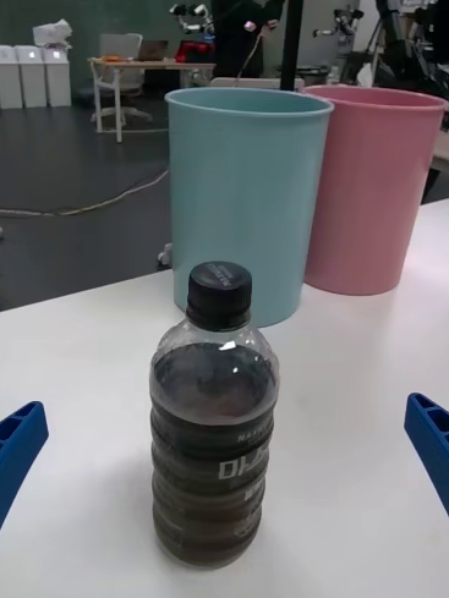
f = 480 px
From where the picture was taken, the point at (70,0) is about 584.9 cm away.
Along the camera's viewing axis, the point at (89,384) is 42.6 cm out.
Of the point at (326,235) and the point at (360,549), the camera is closer to the point at (360,549).
The camera depth at the point at (242,514) is 27.4 cm.
From the point at (326,235) to the point at (42,464) it is 37.7 cm.
